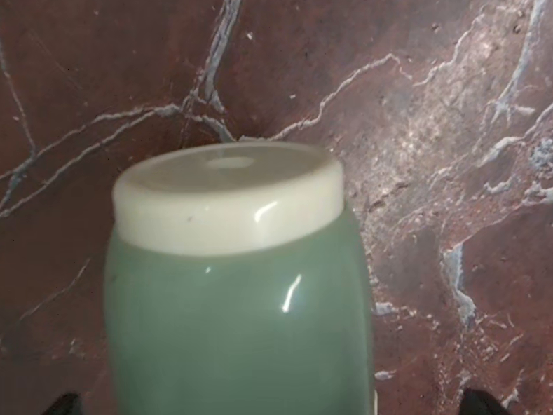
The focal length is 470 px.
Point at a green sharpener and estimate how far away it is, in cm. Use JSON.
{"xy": [235, 345], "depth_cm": 8.2}
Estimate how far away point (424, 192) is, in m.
0.170
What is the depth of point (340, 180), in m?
0.096
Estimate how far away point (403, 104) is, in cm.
16.4
